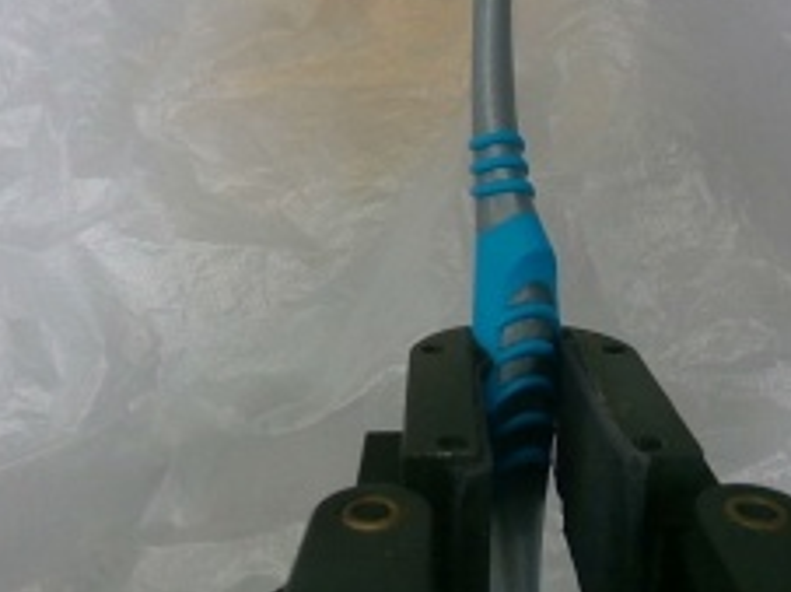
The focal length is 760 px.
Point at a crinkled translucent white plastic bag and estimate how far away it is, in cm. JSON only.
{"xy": [92, 260], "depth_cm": 17.2}
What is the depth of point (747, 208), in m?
0.168
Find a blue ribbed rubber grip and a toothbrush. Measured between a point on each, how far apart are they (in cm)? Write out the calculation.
Blue ribbed rubber grip: pixel (512, 250), depth ≈ 9.8 cm
Toothbrush: pixel (512, 324), depth ≈ 9.7 cm
Difference in the image plane ≈ 0.9 cm
Depth difference = 9.8 - 9.7 = 0.1 cm
Distance = √(difference in the image plane² + depth difference²) = √(0.9² + 0.1²) = 0.9 cm
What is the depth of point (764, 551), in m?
0.063
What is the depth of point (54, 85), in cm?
19.6
